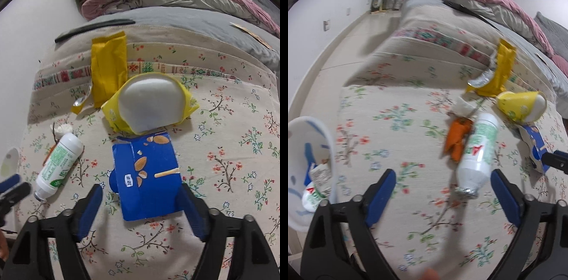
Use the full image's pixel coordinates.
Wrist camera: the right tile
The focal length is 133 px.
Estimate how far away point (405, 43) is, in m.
0.149
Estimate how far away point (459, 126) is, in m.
0.173
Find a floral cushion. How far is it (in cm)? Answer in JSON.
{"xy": [396, 138], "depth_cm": 15.5}
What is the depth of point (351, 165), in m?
0.121
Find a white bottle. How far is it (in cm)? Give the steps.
Pixel: (478, 153)
Opposite edges: (464, 149), (491, 159)
Size in the image = √((491 − 464)² + (159 − 149)²) = 29 px
Physical size ≈ 3.3 cm
Distance from the camera = focal length × physical size / size in the image = 133 × 3.3 / 29 = 15.1 cm
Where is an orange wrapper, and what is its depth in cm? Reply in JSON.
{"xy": [457, 138], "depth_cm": 16.3}
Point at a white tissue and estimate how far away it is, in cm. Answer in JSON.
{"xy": [463, 105], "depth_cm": 16.9}
